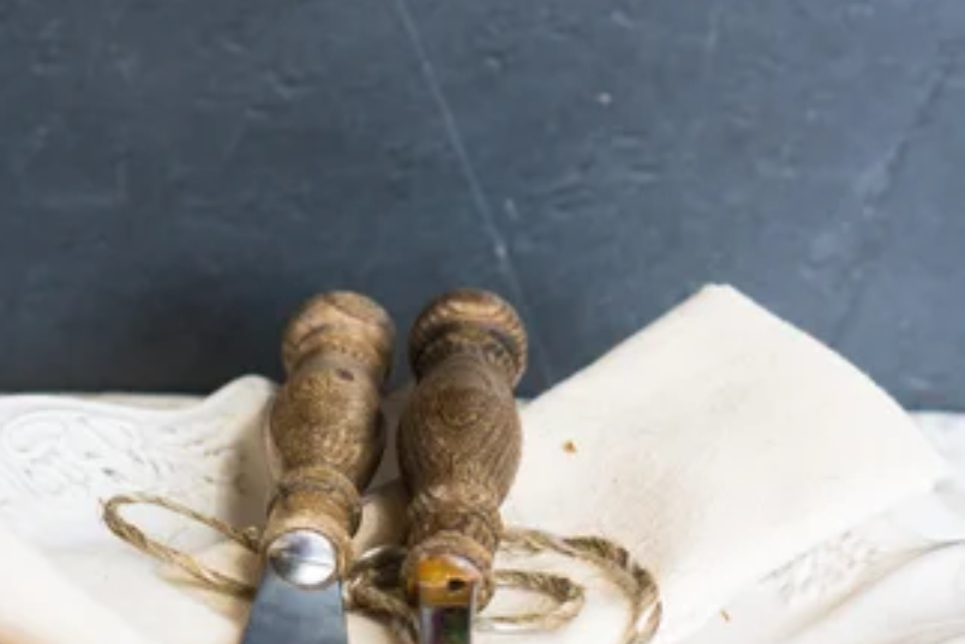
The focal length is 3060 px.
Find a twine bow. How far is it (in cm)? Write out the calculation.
Location: (397, 612)
Endpoints: (109, 528), (654, 630)
Size in the image = √((654 − 109)² + (630 − 528)²) = 554 px
True size ≈ 13.7 cm
Distance = focal length × true size ÷ size in the image = 3060 × 13.7 ÷ 554 = 75.7 cm
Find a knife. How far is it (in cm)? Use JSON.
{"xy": [301, 591], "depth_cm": 72.9}
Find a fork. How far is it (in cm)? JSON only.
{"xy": [445, 585], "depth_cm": 73.3}
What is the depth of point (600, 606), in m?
0.76
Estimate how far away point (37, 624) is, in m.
0.67
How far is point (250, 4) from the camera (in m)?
0.93
